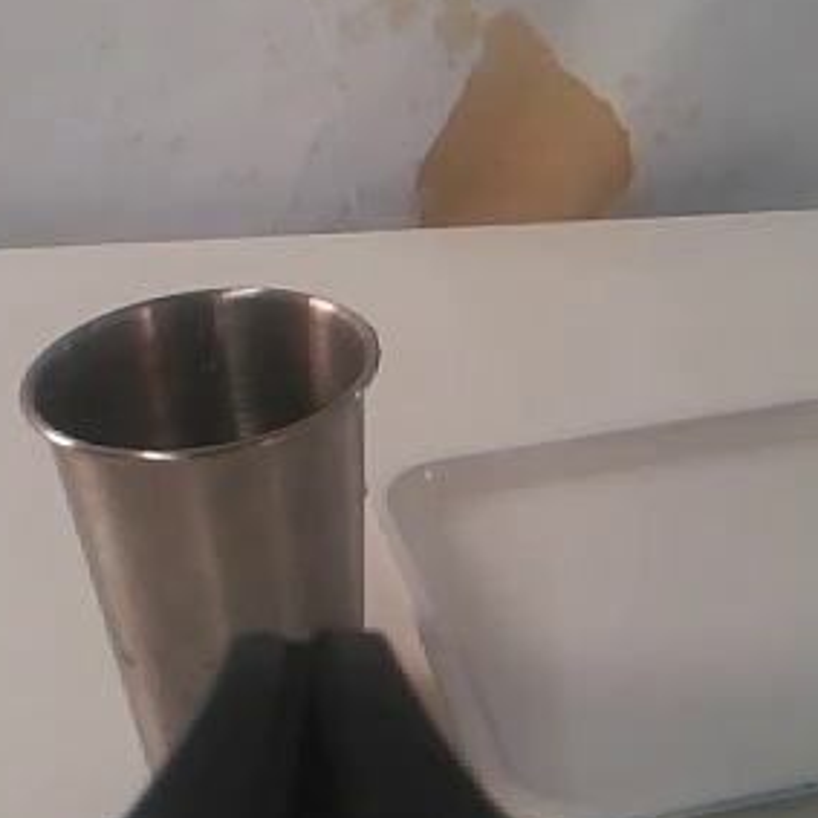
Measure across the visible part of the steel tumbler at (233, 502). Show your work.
Actual size ≈ 7.0 cm
Endpoints: (84, 556), (361, 457)
Apparent size = sqrt((361 - 84)^2 + (556 - 457)^2) = 294 px
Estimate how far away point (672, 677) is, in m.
0.40
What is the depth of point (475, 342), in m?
0.59
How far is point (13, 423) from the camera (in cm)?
55.5
